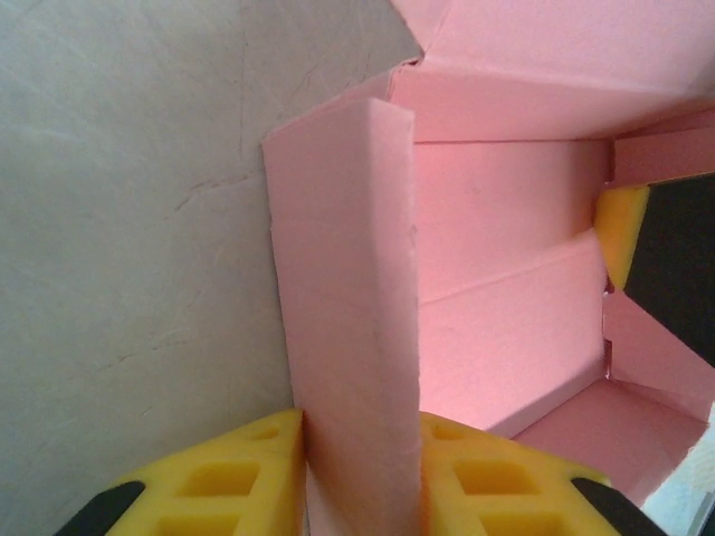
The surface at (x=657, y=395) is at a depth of 17.0 centimetres.
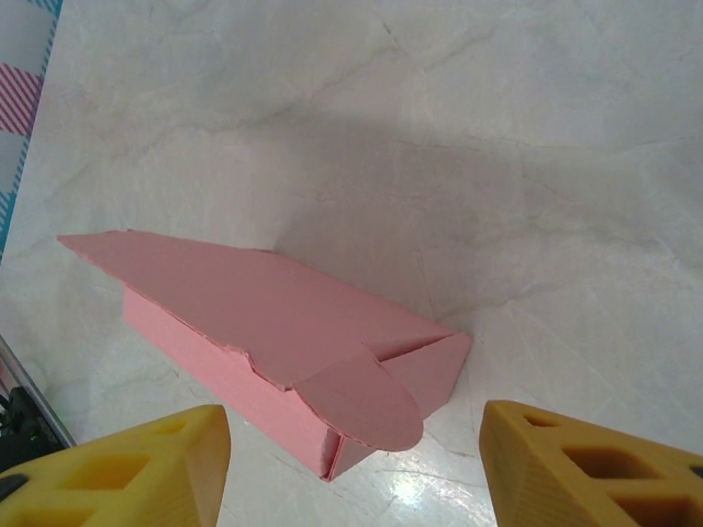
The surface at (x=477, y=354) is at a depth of 22.5 centimetres.
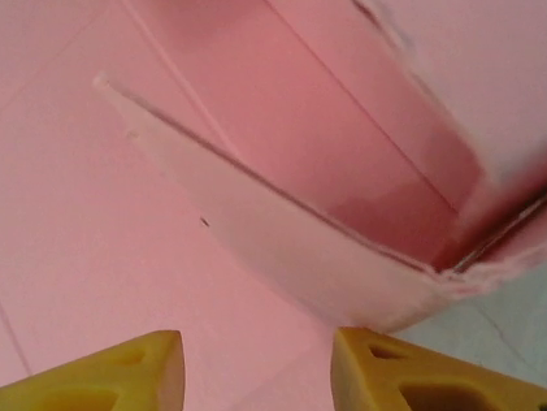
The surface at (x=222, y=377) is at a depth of 16.3 centimetres.
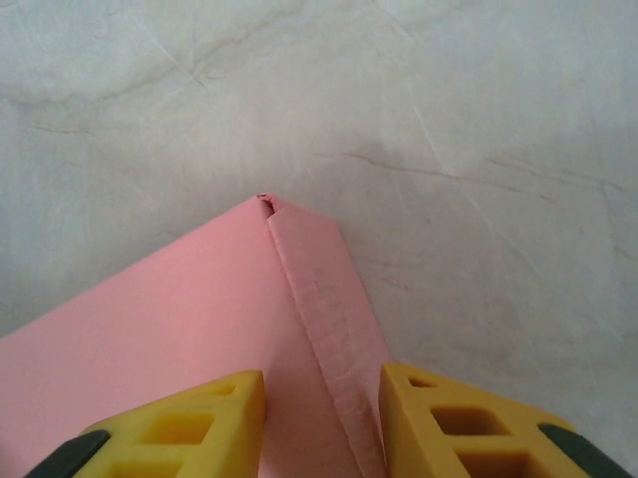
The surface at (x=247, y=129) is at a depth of 14.7 centimetres.
